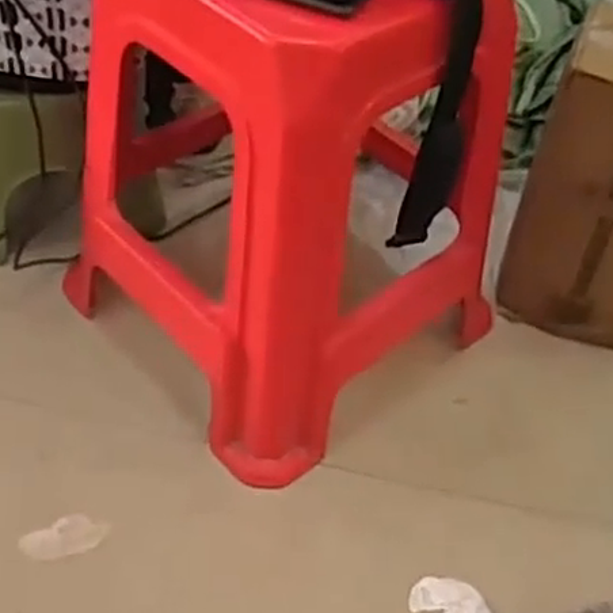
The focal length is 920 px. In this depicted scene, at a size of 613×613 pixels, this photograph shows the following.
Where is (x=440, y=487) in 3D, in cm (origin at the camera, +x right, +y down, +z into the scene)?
(15.4, 20.7, 108.4)

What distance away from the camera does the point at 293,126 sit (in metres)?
0.752

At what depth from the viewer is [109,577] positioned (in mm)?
933

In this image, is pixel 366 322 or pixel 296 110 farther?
pixel 366 322

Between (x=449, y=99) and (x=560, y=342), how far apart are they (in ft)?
1.489

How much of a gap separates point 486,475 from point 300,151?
51.1 centimetres

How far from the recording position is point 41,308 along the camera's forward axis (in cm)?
114.0

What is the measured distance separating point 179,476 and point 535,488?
0.409m

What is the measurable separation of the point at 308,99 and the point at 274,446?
0.429 m

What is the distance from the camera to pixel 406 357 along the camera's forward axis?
117.1cm

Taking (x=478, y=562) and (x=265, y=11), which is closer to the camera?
(x=265, y=11)

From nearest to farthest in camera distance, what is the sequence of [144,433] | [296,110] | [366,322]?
[296,110], [366,322], [144,433]

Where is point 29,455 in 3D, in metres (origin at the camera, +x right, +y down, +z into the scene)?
(-0.302, 0.161, 1.020)

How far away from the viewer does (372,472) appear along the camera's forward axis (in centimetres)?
108.4

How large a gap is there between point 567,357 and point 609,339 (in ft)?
0.183

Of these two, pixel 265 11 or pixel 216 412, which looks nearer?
pixel 265 11

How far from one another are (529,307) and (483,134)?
0.976 feet

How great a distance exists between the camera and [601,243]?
1.074 meters

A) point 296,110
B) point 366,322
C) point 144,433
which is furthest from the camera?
point 144,433

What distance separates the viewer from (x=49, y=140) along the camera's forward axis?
1.042 meters

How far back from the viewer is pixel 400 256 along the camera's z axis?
4.075 feet

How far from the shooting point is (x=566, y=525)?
1057 mm

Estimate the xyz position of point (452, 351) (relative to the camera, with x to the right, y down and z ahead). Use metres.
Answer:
(0.184, 0.057, 1.177)
